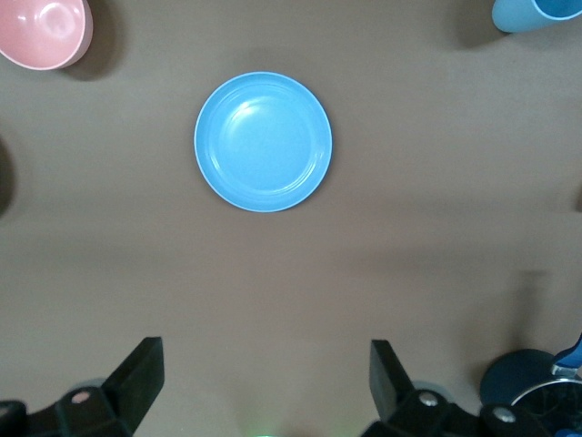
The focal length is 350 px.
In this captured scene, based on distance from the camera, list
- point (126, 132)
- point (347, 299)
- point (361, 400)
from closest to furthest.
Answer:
1. point (126, 132)
2. point (347, 299)
3. point (361, 400)

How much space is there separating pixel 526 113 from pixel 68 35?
66.3cm

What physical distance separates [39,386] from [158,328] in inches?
10.56

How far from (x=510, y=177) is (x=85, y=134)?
651 mm

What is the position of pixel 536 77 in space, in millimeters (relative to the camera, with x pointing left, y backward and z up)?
(-347, -496, 202)

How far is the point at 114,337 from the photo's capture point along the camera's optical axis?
0.617 metres

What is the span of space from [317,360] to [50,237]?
495 millimetres

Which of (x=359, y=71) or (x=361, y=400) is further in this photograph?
(x=361, y=400)

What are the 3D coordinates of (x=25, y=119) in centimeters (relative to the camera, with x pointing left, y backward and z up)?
(40.6, -52.9, 15.2)

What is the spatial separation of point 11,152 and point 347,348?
0.629 meters

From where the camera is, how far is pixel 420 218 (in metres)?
0.550

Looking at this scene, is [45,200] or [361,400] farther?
[361,400]

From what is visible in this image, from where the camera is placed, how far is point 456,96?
19.85 inches

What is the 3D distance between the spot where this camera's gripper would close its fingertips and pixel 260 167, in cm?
39.3

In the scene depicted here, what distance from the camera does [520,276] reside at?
1.869ft

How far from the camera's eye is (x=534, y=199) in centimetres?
53.8

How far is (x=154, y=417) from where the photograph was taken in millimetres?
657

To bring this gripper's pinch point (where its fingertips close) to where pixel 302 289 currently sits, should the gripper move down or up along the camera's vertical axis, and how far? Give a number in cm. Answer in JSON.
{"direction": "down", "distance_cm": 5.6}

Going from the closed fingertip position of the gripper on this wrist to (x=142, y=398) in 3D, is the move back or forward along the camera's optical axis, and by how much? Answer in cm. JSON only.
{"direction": "back", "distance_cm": 3.6}

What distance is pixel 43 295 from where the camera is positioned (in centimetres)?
60.1

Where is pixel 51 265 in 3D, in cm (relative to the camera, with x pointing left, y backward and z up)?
(40.7, -58.7, -7.6)

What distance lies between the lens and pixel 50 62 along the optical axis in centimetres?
48.6

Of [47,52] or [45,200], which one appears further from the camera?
[45,200]

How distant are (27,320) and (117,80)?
446 mm

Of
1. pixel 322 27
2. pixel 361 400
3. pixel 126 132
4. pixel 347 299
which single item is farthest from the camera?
pixel 361 400

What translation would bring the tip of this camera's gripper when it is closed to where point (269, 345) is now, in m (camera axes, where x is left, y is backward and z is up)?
(0.030, -0.448, -0.159)

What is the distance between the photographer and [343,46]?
1.616 ft
